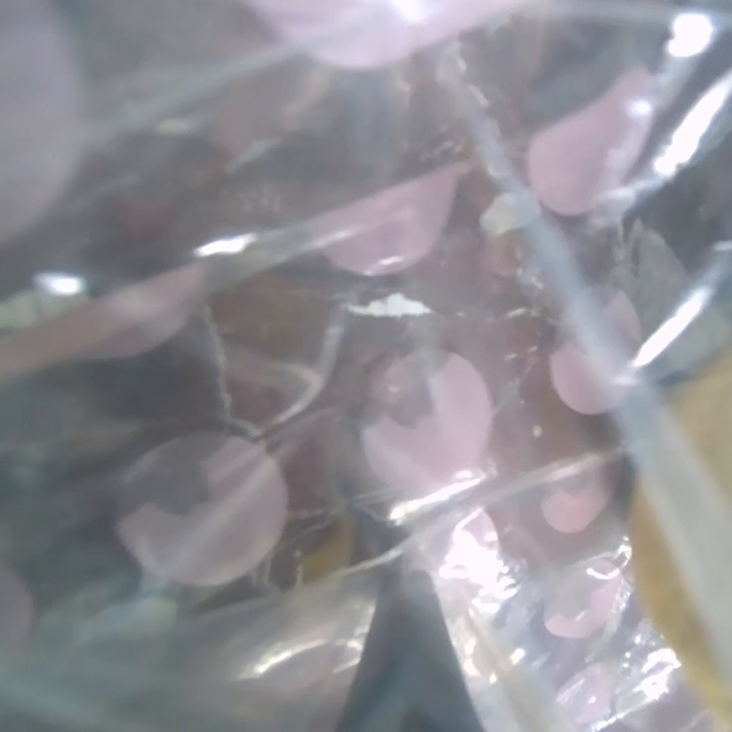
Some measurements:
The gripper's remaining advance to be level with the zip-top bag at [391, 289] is 1.0cm.
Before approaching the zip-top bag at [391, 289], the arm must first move 0.3cm left and 6.0cm up.
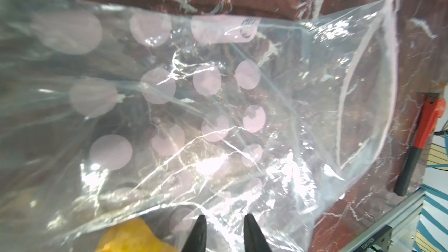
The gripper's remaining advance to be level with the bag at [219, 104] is 8.8cm.
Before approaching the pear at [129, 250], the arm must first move 7.1cm left and 4.6cm down.
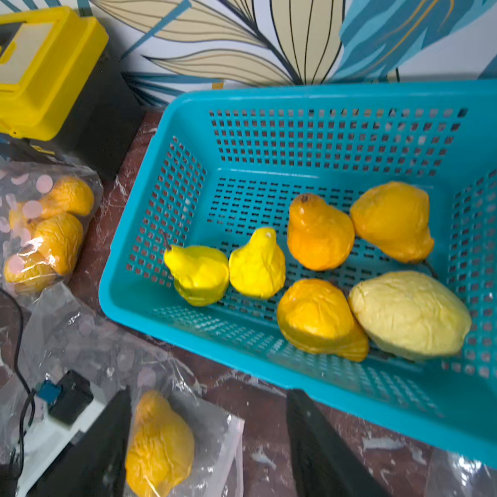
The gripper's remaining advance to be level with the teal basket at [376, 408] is 5.9cm.
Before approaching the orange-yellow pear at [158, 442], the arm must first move 4.9cm left and 19.6cm down.
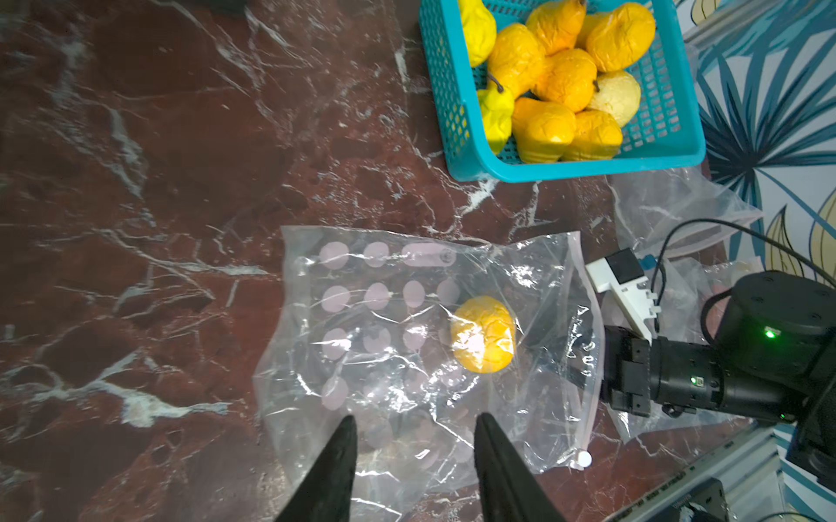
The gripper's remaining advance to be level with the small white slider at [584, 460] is 11.8cm.
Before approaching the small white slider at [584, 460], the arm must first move 17.2cm right and 22.0cm down.
